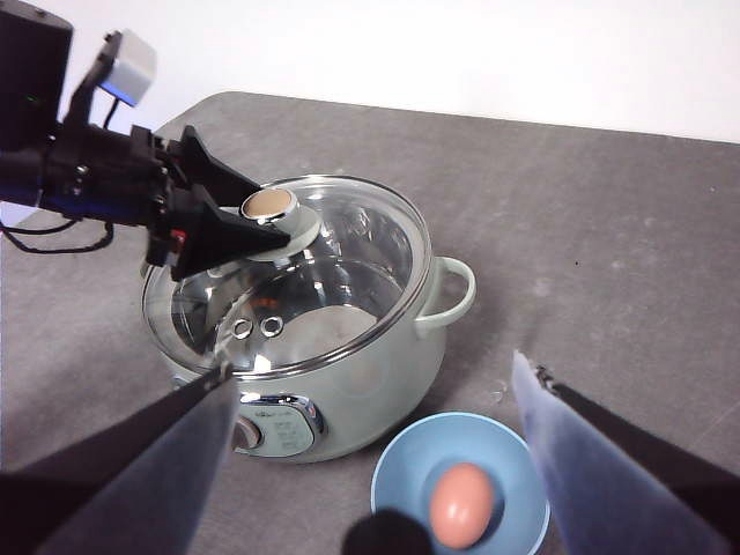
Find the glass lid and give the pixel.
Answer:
(348,260)

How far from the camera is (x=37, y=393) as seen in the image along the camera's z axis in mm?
543

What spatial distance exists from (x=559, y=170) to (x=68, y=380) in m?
0.629

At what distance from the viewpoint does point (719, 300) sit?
499mm

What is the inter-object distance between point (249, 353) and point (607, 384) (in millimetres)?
321

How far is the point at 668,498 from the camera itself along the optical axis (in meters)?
0.076

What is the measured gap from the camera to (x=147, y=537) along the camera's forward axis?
88mm

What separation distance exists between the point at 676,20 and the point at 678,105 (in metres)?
0.110

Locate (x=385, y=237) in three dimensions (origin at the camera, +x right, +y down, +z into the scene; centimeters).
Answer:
(0.6, -3.5, 47.2)

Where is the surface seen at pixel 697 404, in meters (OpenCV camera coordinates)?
(0.260, 0.105, 0.428)

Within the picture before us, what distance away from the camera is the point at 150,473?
0.289 ft

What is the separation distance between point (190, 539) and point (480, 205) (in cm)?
59.7

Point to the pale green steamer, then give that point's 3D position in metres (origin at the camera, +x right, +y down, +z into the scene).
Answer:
(399, 352), at (0.015, 0.056, 0.381)

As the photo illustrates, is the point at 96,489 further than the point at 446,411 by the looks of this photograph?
No

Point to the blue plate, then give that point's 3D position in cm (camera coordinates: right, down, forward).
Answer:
(399, 468), at (1.5, 14.4, 38.8)

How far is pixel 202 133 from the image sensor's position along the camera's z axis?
3.053 feet

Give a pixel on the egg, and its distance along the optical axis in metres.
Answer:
(459, 505), 0.362 metres

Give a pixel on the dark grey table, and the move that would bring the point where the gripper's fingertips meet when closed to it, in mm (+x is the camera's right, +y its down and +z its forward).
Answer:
[602, 231], offset (252, -76, 457)

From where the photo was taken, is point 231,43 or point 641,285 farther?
point 231,43

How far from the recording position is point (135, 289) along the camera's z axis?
644 millimetres

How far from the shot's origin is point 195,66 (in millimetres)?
1059
